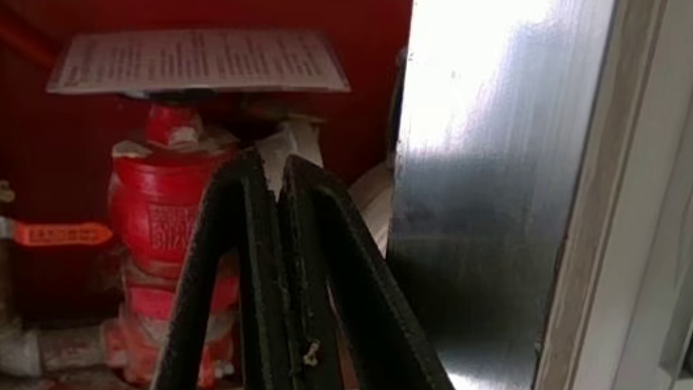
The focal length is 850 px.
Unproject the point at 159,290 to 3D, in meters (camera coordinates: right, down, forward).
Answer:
(-0.147, 0.075, 0.654)

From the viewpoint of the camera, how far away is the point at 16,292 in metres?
0.682

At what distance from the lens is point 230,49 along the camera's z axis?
0.613 metres

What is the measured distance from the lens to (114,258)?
0.757 m

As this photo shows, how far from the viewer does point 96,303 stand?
30.20 inches

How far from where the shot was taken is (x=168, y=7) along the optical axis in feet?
2.190

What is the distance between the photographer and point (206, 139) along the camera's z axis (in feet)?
2.079

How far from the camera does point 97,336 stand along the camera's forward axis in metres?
0.713

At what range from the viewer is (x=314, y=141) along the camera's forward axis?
637mm

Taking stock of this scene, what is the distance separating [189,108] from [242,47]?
60 millimetres

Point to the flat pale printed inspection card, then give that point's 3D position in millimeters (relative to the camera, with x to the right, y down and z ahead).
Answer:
[200, 59], at (-104, -96, 595)

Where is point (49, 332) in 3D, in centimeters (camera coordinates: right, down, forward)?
(-25.6, 11.9, 70.5)
